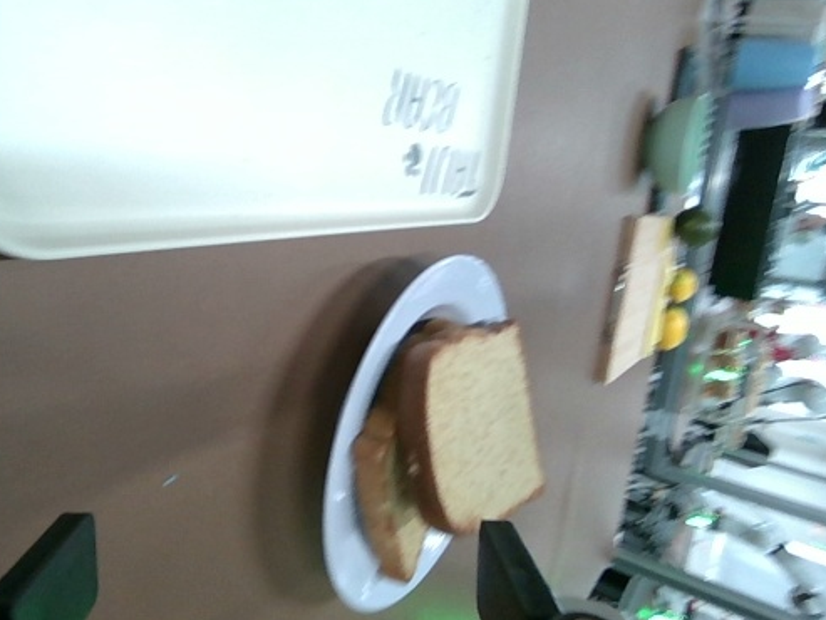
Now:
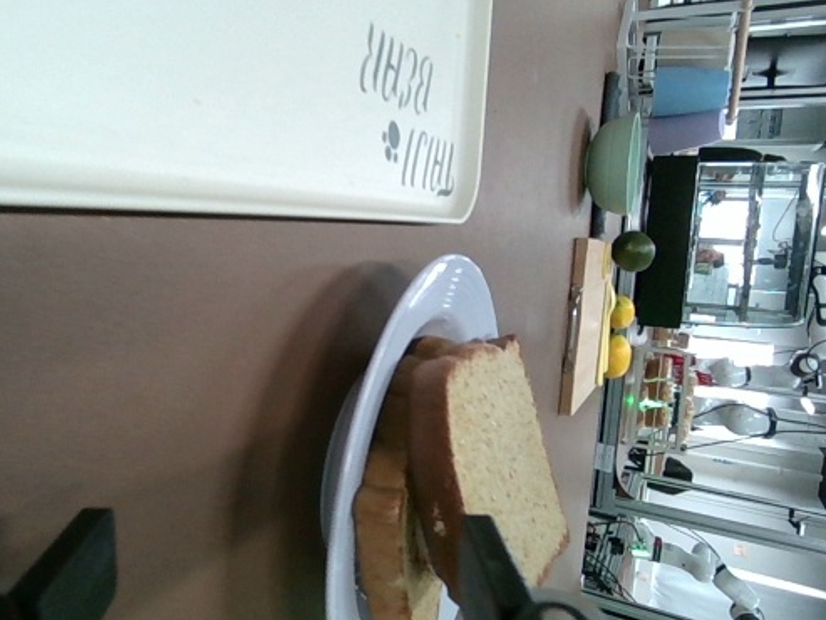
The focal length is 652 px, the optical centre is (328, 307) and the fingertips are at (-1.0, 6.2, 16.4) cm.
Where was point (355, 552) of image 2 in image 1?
[352, 482]
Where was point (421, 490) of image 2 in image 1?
[404, 440]
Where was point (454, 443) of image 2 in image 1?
[430, 409]
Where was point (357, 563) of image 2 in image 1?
[354, 491]
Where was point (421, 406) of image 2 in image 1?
[409, 378]
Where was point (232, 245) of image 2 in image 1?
[268, 256]
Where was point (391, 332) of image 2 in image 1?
[390, 321]
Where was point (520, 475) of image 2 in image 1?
[495, 436]
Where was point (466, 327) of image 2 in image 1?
[472, 311]
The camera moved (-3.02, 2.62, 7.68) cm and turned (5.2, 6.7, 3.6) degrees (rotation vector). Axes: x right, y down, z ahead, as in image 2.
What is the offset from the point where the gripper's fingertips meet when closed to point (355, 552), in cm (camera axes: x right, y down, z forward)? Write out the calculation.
Match in image 1: (352, 482)
Lens distortion: small
Without the rotation = (352, 482) rotated by (-5.2, -6.7, -3.6) degrees = (288, 548)
Parallax in x = 288 - 355 = -67 px
Pixels from centre = 288 - 328 = -40 px
Depth = (focal length * move right - pixels from centre * move ahead) / parallax = (652 * (-3.02) - (-40) * 7.68) / (-67) = (-1969.04 - (-307.2)) / (-67) = -1661.84 / (-67) = 24.8 cm
Right of the camera = (x - centre x) * depth / focal length = (355 - 328) * 24.8 / 652 = 1.0 cm
Down from the camera = (y - centre y) * depth / focal length = (552 - 307) * 24.8 / 652 = 9.3 cm
From the fingertips = (right, down, depth) - fingertips = (1.0, 9.3, 24.8) - (-1.0, 6.2, 16.4) = (2.0, 3.1, 8.4) cm
Between the fingers? no
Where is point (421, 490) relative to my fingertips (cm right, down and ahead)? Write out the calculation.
Match in image 1: (404, 440)
Lens distortion: small
Without the rotation = (404, 440) rotated by (-5.2, -6.7, -3.6) degrees = (338, 499)
Parallax in x = 338 - 421 = -83 px
Pixels from centre = 338 - 328 = 10 px
Depth = (focal length * move right - pixels from centre * move ahead) / parallax = (652 * (-3.02) - 10 * 7.68) / (-83) = (-1969.04 - 76.8) / (-83) = -2045.84 / (-83) = 24.6 cm
Right of the camera = (x - centre x) * depth / focal length = (421 - 328) * 24.6 / 652 = 3.5 cm
Down from the camera = (y - centre y) * depth / focal length = (490 - 307) * 24.6 / 652 = 6.9 cm
From the fingertips = (right, down, depth) - fingertips = (3.5, 6.9, 24.6) - (-1.0, 6.2, 16.4) = (4.5, 0.7, 8.2) cm
Between the fingers? no
